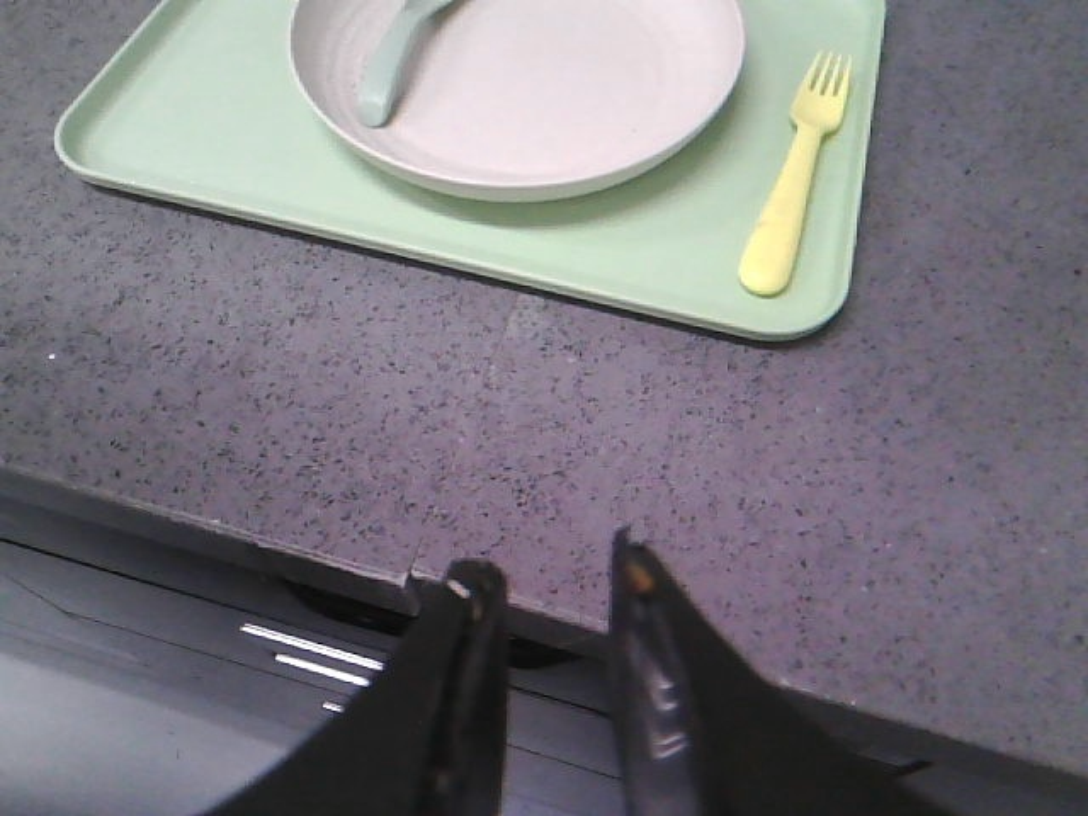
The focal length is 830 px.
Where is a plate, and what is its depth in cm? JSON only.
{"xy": [538, 101], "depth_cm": 42.8}
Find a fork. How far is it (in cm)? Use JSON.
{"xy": [818, 106], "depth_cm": 42.4}
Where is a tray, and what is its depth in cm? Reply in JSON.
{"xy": [194, 118], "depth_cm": 42.2}
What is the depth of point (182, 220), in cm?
39.0
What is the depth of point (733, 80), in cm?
39.6
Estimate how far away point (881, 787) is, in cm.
6.3
